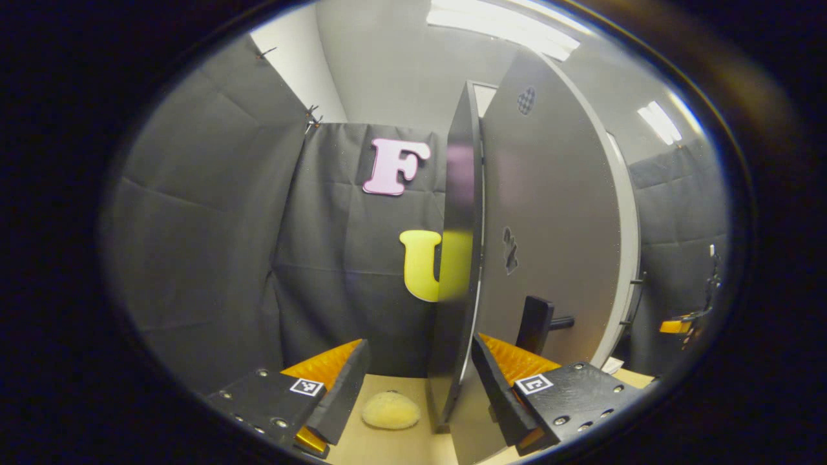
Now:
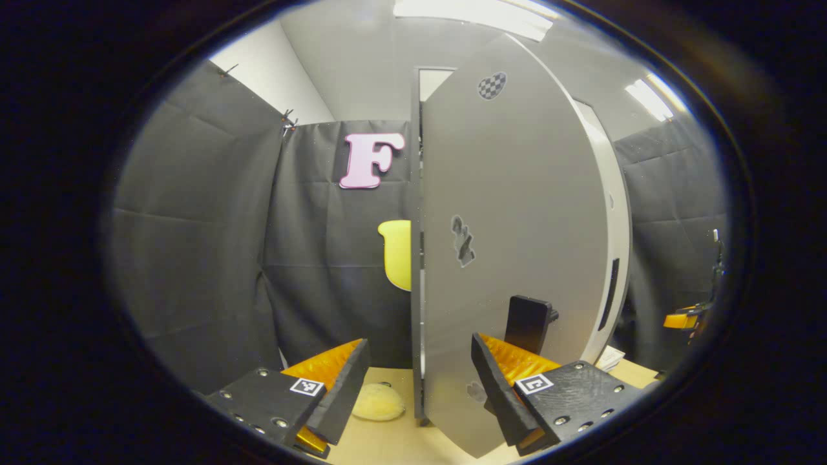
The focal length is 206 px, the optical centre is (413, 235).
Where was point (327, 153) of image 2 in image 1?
[352, 155]
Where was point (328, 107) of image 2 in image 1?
[345, 111]
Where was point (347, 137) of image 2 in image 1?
[374, 141]
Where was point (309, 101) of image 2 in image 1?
[329, 101]
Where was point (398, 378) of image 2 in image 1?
[406, 386]
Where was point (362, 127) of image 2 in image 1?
[388, 133]
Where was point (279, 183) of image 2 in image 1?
[299, 180]
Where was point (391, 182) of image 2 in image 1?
[414, 192]
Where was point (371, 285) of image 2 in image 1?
[388, 293]
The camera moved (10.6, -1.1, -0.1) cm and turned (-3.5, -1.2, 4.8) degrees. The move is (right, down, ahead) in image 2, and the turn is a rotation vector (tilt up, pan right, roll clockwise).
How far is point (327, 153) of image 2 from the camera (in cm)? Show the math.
Match in image 1: (352, 155)
Lens distortion: too large to triangulate
Depth by eye ≈ 87.6 cm
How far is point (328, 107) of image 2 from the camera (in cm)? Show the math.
Match in image 1: (345, 111)
Lens distortion: too large to triangulate
Depth by eye ≈ 222.2 cm
